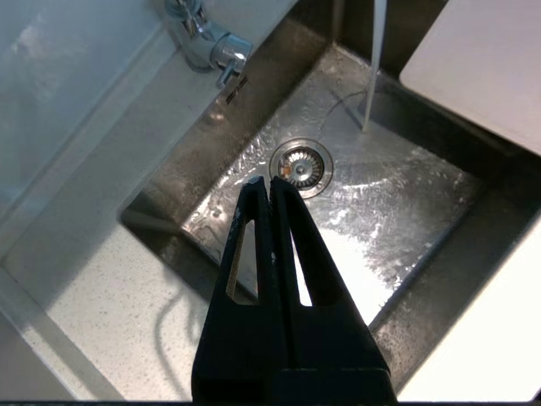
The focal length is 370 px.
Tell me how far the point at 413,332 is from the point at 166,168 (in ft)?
1.373

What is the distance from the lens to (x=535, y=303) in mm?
441

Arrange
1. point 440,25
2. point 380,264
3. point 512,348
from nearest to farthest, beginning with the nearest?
point 512,348 < point 440,25 < point 380,264

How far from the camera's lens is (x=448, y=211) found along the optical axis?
68.4 centimetres

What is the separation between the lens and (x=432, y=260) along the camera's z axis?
65.3 cm

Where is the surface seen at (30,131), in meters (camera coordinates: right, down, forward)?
(-0.310, -0.092, 0.445)

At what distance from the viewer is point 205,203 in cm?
72.4

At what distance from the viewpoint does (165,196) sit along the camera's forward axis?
0.603 metres

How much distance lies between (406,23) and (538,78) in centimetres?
20.1

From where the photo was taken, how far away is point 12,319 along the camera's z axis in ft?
1.531

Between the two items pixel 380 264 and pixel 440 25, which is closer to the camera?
pixel 440 25

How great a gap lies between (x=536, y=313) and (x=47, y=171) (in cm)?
64.8

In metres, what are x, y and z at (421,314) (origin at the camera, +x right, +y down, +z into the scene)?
(0.205, 0.153, 0.524)

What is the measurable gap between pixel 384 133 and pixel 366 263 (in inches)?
9.81

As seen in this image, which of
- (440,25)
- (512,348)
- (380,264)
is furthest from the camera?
(380,264)

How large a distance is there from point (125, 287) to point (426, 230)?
51.9 cm

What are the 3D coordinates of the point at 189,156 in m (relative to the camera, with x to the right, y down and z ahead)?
(-0.132, -0.075, 0.585)

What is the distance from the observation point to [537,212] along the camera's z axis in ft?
1.524

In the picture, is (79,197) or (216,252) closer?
(79,197)

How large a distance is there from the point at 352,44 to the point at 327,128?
0.531 feet

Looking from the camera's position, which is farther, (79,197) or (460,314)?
(79,197)

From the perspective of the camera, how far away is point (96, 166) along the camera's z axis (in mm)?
529

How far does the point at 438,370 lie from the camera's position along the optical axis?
431mm
